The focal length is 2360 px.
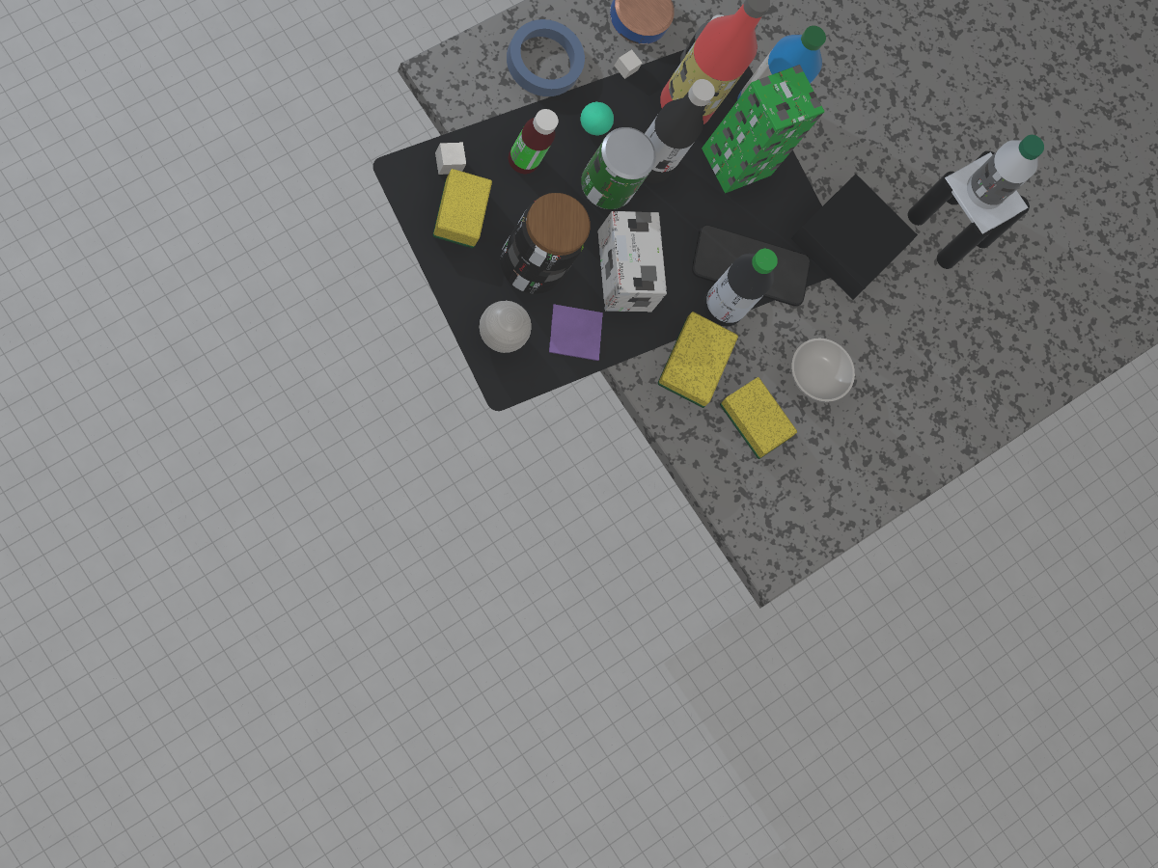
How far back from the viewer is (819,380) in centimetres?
317.1

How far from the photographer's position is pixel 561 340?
3.089 metres

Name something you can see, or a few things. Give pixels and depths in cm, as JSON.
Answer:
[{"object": "cube", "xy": [450, 157], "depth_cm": 309.5}]

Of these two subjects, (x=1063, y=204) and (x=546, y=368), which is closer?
(x=546, y=368)

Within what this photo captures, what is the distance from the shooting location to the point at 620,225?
3.087 metres

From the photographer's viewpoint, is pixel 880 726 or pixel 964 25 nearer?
pixel 964 25

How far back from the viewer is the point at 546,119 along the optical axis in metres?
3.042

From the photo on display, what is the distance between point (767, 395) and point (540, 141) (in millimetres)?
449

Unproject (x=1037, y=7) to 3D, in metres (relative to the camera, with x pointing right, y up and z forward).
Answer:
(0.673, 0.626, 3.456)

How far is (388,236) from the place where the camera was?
12.815 ft

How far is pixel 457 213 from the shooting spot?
306.8 centimetres

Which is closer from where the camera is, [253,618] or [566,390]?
[253,618]

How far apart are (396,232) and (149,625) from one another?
0.782m

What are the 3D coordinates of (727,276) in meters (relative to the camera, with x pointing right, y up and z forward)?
(0.193, 0.206, 3.071)

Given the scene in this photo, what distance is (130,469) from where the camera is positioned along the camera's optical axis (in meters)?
3.672

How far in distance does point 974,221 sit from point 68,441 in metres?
1.444

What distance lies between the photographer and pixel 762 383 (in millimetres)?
3121

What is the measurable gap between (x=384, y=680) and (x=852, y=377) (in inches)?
37.96
